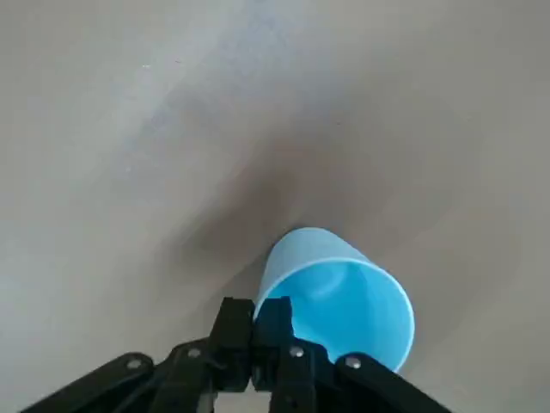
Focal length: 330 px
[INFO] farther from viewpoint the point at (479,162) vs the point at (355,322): the point at (479,162)
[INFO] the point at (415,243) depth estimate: 9.5 inches
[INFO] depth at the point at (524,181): 9.3 inches
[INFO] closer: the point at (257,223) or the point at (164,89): the point at (164,89)
